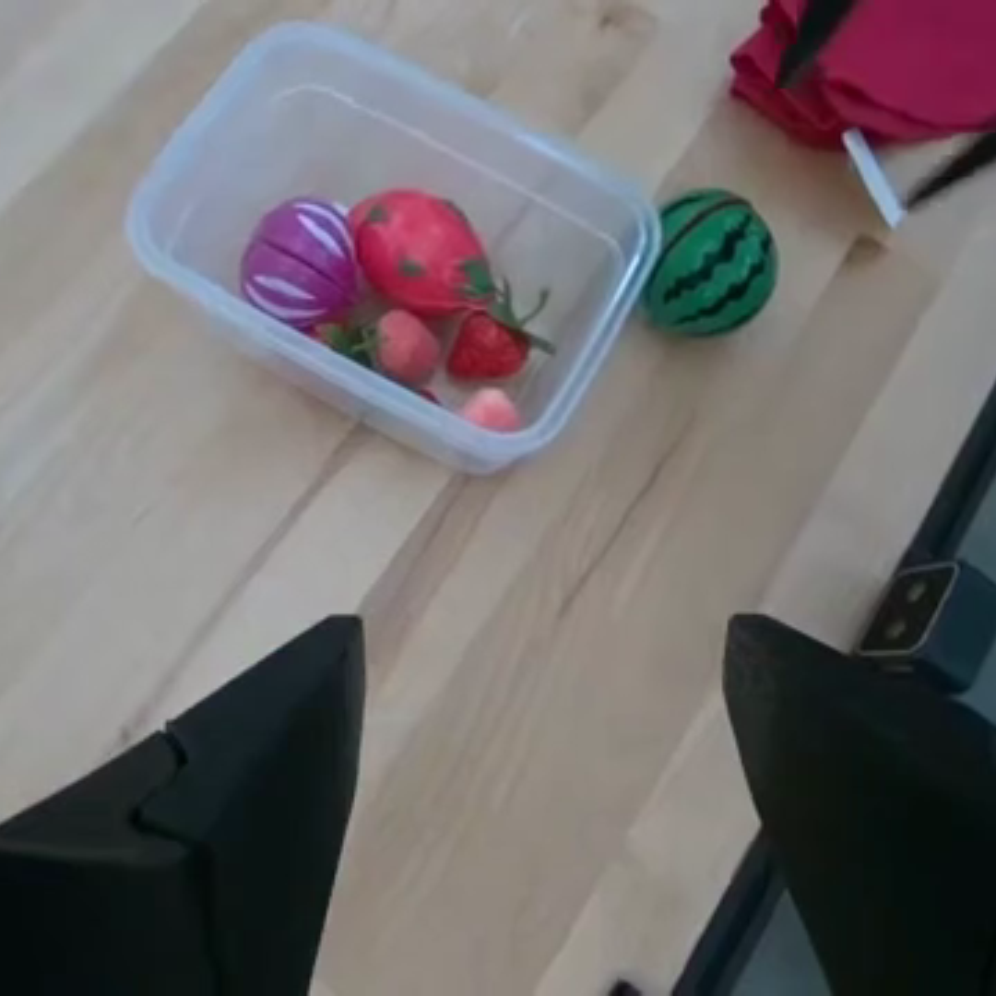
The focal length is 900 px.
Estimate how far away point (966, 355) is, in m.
0.426
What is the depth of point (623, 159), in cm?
43.5
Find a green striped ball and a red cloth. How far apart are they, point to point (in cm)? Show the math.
Green striped ball: pixel (706, 291), depth ≈ 36.5 cm
Red cloth: pixel (928, 67), depth ≈ 44.7 cm
Difference in the image plane ≈ 18.9 cm
Depth difference = 44.7 − 36.5 = 8.2 cm
Distance = √(difference in the image plane² + depth difference²) = √(18.9² + 8.2²) = 20.6 cm
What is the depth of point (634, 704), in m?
0.368
